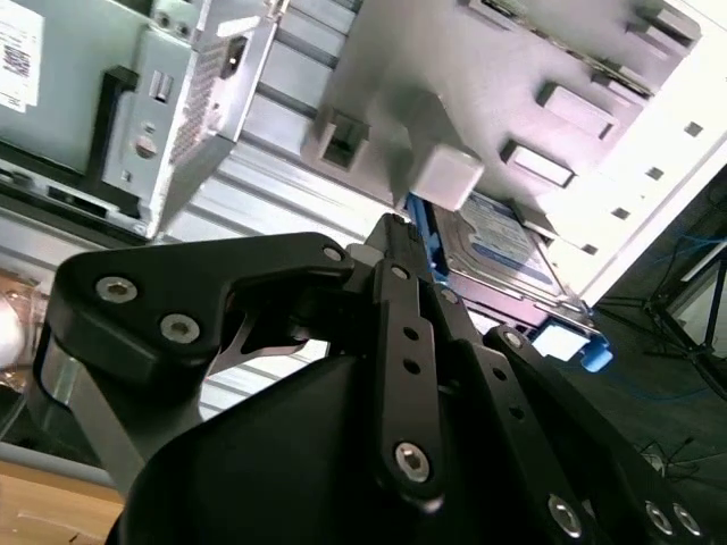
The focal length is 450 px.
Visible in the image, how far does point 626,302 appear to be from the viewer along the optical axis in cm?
137.7

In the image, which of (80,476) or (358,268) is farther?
(80,476)

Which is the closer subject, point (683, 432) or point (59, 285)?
point (59, 285)

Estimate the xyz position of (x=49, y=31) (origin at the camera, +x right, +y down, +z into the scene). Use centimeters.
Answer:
(-12.2, -9.3, 17.3)

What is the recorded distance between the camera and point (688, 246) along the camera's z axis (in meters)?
1.28

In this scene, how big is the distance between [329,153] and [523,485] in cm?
28.2

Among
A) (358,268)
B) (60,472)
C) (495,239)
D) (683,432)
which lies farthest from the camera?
(683,432)

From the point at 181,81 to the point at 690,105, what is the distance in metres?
0.36

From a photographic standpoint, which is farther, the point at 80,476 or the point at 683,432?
the point at 683,432

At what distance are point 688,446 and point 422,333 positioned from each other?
7.212ft

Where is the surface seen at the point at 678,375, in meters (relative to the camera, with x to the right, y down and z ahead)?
(1.097, 0.366, 1.543)

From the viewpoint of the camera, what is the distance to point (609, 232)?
391mm

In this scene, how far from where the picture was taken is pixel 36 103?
18.7 cm

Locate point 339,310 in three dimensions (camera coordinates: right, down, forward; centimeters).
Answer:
(-0.6, 1.0, 11.4)

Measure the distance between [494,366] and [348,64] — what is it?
28.0 centimetres

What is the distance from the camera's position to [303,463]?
6.5cm

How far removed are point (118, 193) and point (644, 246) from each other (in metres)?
0.41

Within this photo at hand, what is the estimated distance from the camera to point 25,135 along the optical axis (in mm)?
194

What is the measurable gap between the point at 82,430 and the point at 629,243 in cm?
43.0

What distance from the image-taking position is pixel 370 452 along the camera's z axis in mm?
64

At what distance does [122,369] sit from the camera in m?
0.07

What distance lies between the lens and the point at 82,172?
202mm

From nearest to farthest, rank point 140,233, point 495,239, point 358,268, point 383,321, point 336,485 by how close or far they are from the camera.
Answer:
point 336,485 < point 383,321 < point 358,268 < point 140,233 < point 495,239
